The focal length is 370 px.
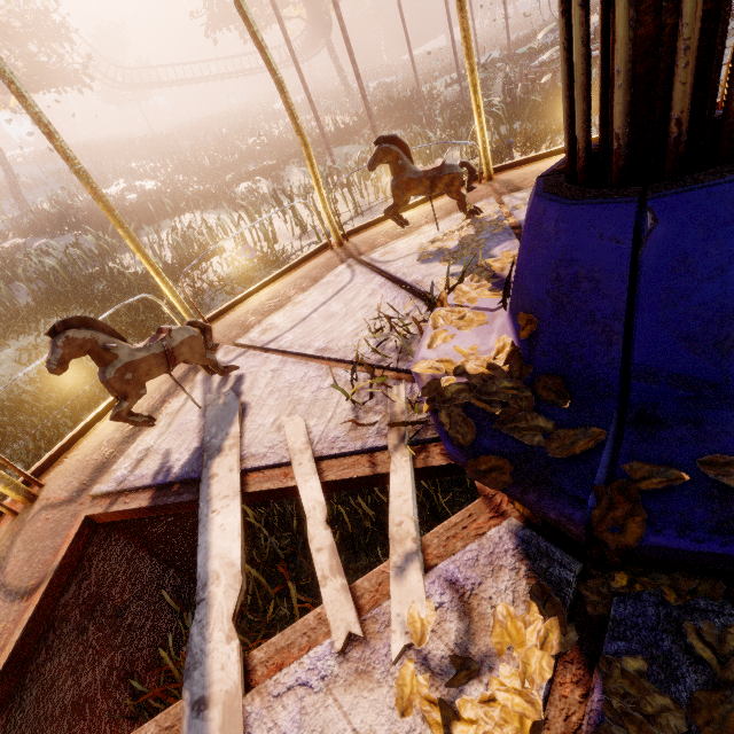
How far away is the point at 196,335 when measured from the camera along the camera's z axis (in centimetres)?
273

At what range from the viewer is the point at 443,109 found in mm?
20812

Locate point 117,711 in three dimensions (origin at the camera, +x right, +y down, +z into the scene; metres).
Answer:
(-1.53, 2.11, 2.25)

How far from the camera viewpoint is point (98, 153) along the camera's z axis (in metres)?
34.4

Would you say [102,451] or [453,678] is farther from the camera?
[102,451]

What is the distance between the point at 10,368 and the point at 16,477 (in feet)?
16.0

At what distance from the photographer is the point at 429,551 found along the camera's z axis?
1446 millimetres

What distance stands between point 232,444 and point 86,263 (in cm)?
1553

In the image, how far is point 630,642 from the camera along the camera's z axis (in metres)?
1.03

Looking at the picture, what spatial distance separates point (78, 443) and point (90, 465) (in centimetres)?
42

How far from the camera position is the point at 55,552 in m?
2.26

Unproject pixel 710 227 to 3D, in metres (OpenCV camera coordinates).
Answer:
(0.72, -0.29, 0.77)

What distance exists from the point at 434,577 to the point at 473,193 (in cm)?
411

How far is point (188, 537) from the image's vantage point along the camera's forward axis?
3.22 meters

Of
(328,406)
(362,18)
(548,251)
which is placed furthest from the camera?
(362,18)

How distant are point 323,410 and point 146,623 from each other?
6.85 feet

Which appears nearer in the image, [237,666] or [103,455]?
[237,666]

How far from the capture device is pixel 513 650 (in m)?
1.10

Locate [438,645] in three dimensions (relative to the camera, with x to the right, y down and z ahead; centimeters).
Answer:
(23, 90, 118)

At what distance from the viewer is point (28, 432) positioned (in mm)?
5742

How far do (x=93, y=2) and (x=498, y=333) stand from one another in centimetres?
9978

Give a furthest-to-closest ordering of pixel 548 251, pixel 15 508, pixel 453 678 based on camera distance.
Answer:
1. pixel 15 508
2. pixel 453 678
3. pixel 548 251

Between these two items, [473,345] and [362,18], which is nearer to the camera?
[473,345]
